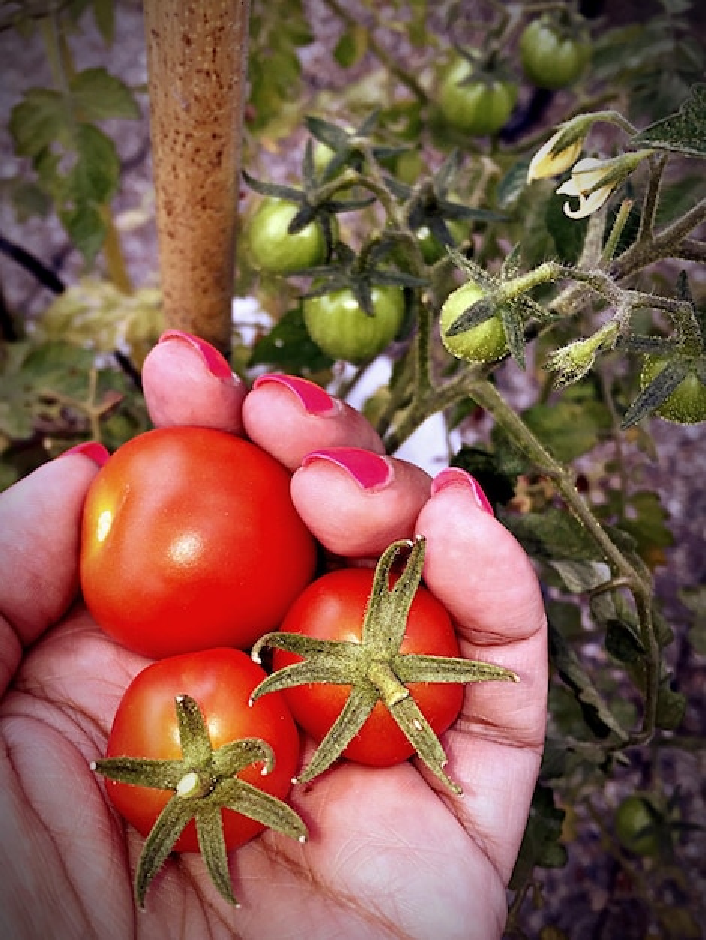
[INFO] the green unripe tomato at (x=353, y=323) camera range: 290 mm
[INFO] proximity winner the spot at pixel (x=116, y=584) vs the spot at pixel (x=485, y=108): The spot at pixel (x=116, y=584)
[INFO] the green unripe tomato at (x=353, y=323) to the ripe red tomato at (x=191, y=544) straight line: 61 mm
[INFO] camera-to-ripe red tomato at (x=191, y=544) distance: 261 mm
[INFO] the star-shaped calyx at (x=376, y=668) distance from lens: 249 mm
